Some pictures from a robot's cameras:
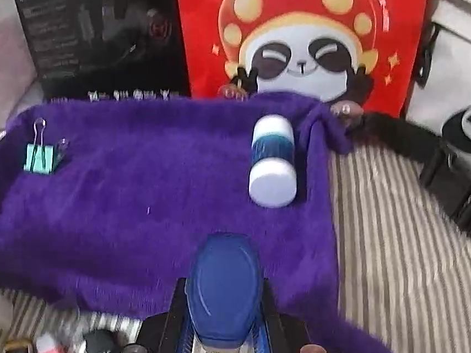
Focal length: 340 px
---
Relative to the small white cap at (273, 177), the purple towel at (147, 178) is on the left in the image.
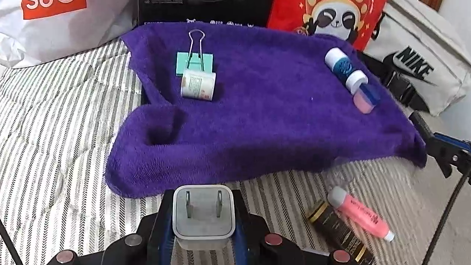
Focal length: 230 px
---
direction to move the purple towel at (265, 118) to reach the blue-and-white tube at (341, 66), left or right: right
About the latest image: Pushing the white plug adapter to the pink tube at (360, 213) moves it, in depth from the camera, farther
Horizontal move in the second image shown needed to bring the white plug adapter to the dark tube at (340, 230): right.
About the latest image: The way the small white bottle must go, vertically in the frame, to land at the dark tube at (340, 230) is down.
